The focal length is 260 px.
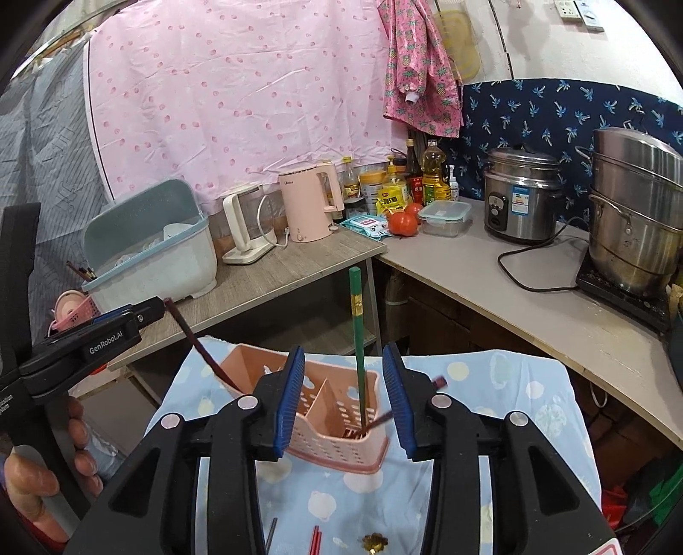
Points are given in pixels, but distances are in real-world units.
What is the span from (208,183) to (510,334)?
0.902 meters

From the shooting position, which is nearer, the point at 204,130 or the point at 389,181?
the point at 204,130

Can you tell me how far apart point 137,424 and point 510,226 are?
1268 mm

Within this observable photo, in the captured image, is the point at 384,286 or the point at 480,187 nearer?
the point at 384,286

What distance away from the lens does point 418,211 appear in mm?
804

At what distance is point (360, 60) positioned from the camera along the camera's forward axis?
79.3 centimetres

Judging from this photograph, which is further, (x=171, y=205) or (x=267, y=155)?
(x=267, y=155)

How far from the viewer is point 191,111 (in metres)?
0.585

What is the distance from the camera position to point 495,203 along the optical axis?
2.034ft

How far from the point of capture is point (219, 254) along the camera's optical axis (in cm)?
83.1

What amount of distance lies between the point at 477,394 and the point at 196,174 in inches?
35.23

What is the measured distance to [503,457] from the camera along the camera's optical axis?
57mm

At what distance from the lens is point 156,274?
20.73 inches

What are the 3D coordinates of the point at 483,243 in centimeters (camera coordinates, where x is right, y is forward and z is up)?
(39.9, 67.5, 12.6)

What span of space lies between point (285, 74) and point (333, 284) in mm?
854

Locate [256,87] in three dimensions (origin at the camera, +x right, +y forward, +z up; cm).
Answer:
(-29.1, 66.5, 67.2)

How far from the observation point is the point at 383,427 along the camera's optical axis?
0.264m
